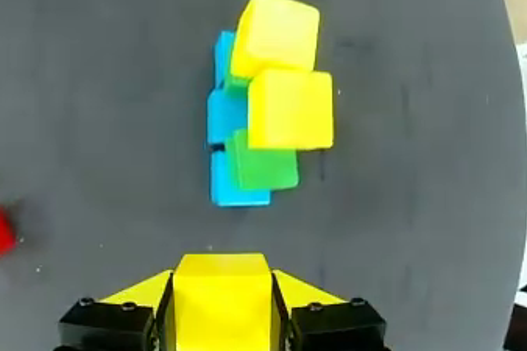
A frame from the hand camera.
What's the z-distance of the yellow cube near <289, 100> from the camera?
12.7 centimetres

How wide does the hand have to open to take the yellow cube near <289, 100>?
3.5 centimetres

